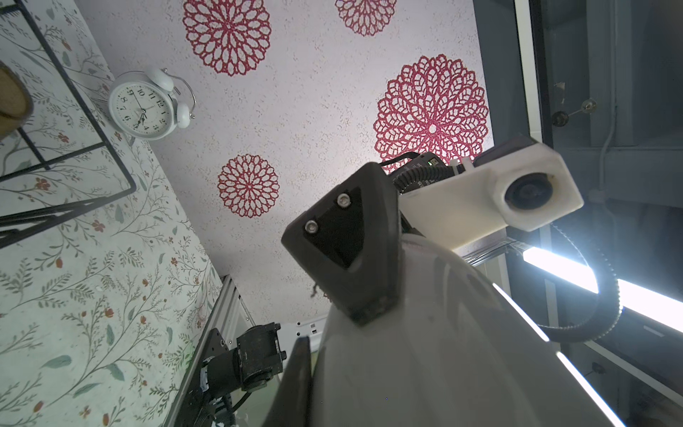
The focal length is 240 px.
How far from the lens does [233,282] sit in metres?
0.736

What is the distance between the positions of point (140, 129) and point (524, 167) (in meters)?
0.597

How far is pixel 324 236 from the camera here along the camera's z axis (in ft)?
0.430

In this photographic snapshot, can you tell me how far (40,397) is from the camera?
21.3cm

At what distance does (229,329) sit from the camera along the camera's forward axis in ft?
1.931

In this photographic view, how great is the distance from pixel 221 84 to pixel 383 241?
673 millimetres

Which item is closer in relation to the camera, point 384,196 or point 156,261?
point 384,196

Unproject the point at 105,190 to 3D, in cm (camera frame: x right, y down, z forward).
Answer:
(-34.5, -3.1, 38.3)

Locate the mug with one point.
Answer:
(425, 351)

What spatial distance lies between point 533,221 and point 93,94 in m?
0.653

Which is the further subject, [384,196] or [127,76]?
[127,76]

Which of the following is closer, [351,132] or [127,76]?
[127,76]

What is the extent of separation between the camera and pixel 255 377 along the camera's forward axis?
16.05 inches

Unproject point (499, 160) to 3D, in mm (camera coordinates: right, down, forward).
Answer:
(98, -26, 130)

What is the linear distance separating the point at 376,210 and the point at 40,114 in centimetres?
47.0

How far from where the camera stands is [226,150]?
25.71 inches

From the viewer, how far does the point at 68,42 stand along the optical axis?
1.409ft

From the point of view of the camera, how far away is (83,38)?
1.559 feet
